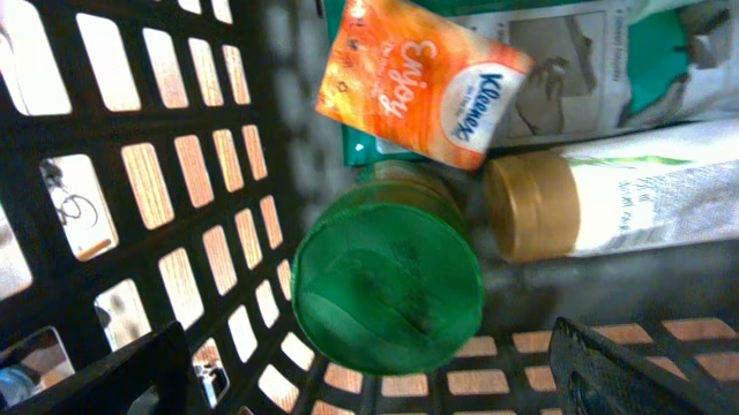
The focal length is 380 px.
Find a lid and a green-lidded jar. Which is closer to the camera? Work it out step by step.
Lid: at (532, 200), depth ≈ 14.5 cm
Green-lidded jar: at (388, 293), depth ≈ 12.0 cm
Comparison: 12.0 < 14.5
Closer to the camera: green-lidded jar
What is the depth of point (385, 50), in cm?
13.6
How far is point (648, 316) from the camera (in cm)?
19.8
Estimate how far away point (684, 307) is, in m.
0.20
